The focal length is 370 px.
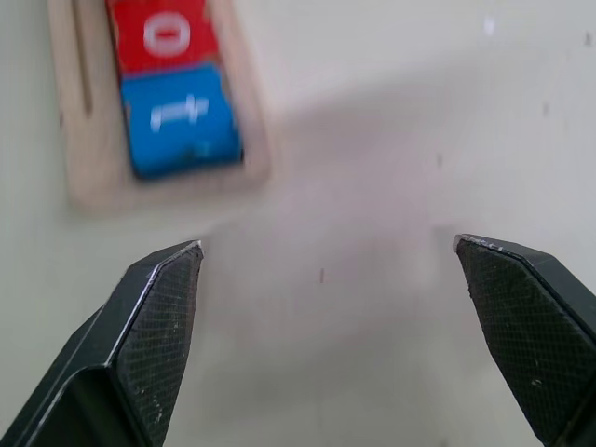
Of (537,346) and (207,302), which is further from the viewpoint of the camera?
(207,302)

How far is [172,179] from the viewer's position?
114mm

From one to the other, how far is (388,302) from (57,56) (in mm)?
138

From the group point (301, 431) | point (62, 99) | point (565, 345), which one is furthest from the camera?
point (62, 99)

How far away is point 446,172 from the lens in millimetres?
125

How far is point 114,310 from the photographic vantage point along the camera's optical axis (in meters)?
0.064

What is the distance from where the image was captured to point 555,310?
0.063m

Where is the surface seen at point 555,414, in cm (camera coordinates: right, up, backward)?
(4.6, -3.4, -6.4)

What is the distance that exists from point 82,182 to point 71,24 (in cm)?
6.1

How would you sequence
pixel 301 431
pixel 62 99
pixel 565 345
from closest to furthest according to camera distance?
pixel 565 345, pixel 301 431, pixel 62 99

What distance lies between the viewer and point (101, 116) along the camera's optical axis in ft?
0.388

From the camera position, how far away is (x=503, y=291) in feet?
0.258

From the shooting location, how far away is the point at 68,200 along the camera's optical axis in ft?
0.363

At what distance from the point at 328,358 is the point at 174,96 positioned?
0.309ft

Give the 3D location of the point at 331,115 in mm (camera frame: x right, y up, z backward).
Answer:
(13, 37, -127)

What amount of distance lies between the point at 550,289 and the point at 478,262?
0.078 ft

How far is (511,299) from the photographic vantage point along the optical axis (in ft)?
0.248

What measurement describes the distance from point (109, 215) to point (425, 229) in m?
0.098

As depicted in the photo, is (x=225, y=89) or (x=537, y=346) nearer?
(x=537, y=346)

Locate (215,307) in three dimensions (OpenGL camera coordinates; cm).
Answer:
(-2.3, -2.4, -10.6)

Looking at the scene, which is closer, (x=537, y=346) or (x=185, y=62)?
(x=537, y=346)

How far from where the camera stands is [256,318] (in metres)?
0.107

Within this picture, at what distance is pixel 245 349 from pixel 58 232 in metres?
0.065
